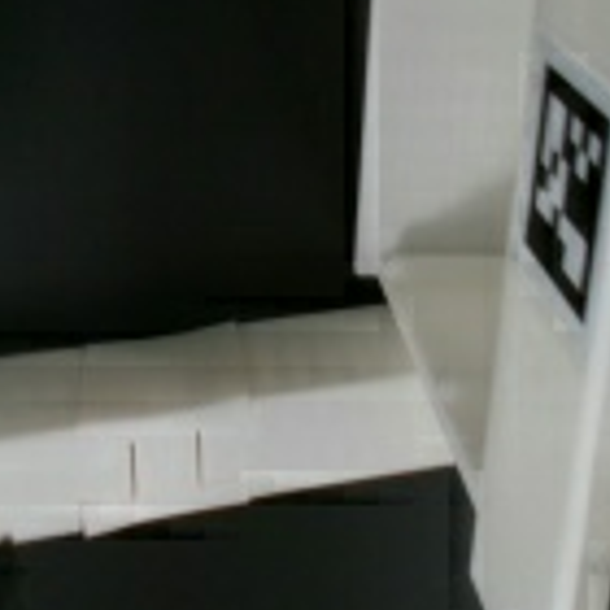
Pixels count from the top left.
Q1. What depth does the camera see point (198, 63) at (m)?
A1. 0.212m

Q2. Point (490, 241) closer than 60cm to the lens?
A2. yes

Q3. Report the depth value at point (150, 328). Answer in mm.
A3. 230mm

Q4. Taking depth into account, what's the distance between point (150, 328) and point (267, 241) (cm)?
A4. 4.3cm

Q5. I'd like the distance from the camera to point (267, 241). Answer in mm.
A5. 232mm

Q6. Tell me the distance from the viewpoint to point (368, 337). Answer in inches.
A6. 9.3in

